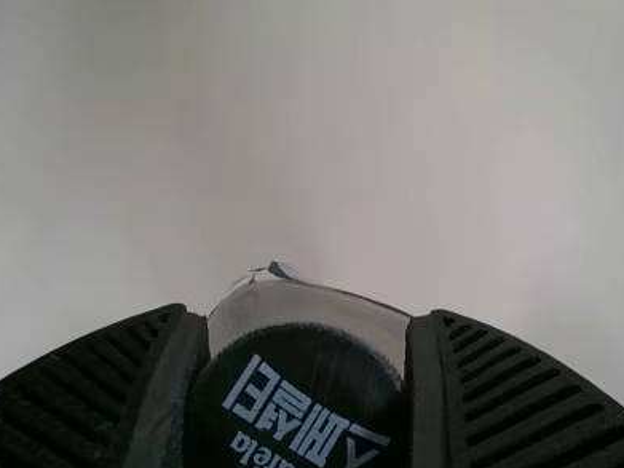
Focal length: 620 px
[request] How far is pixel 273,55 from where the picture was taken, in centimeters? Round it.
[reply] 36 centimeters.
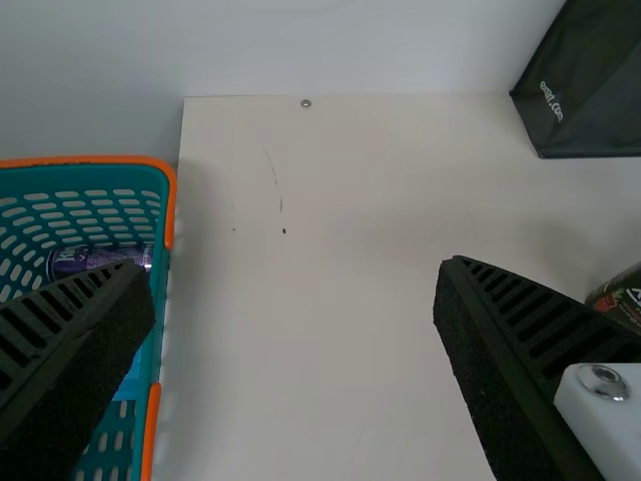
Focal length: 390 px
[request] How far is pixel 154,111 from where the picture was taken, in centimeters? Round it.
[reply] 56 centimeters.
